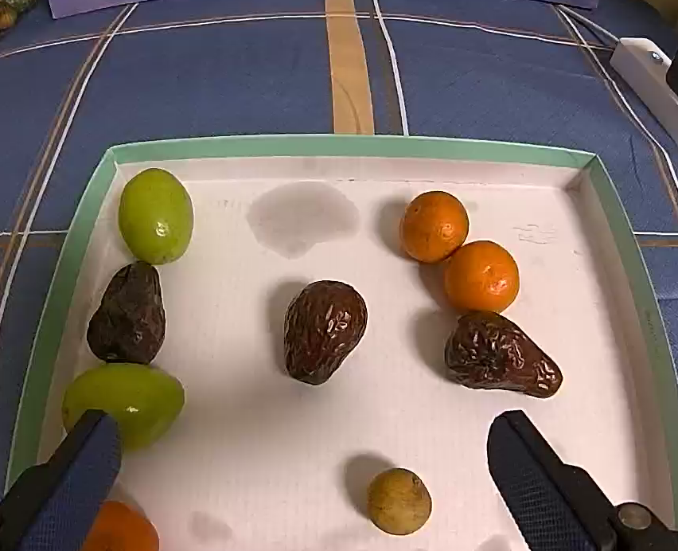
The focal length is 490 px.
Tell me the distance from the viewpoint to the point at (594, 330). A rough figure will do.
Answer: 23 cm
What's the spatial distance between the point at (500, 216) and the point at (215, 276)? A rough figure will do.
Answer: 16 cm
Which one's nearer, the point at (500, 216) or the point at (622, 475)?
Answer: the point at (622, 475)
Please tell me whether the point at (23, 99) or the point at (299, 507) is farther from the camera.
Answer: the point at (23, 99)
